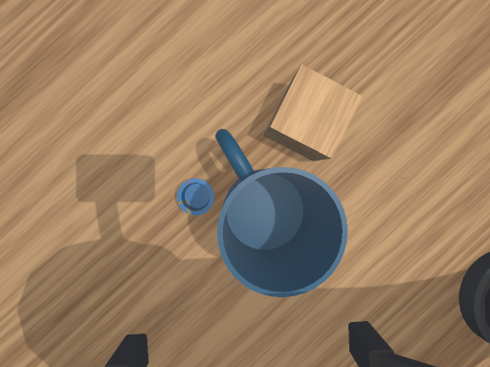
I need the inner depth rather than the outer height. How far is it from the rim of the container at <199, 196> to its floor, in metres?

0.011 m

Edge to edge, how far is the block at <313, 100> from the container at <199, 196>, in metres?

0.062 m

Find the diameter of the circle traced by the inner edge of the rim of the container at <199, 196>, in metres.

0.024 m

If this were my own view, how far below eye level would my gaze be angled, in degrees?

87°

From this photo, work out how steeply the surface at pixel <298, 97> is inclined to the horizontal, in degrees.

0°

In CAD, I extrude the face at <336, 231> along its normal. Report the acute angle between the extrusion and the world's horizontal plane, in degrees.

0°

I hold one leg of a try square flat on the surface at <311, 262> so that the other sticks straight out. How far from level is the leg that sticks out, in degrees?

0°

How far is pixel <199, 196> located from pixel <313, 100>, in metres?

0.121 m

